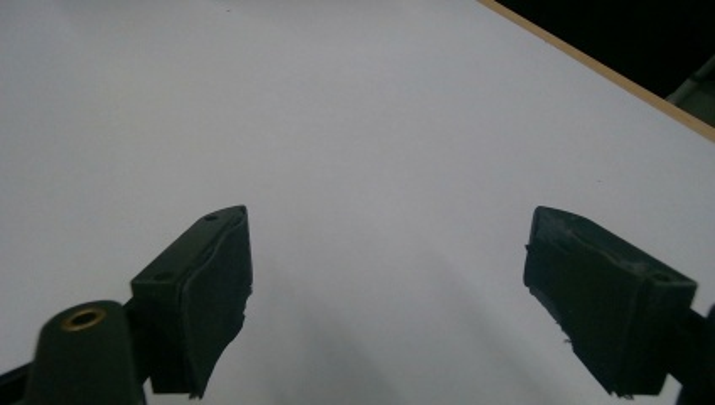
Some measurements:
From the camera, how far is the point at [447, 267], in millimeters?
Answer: 169mm or so.
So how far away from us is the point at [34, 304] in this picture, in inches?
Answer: The point at [34, 304] sits about 4.8in away.
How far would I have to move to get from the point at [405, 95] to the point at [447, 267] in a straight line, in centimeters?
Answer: 13.9cm
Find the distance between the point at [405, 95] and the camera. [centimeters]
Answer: About 25.8cm.
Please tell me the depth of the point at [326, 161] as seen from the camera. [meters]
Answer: Its depth is about 0.198m.
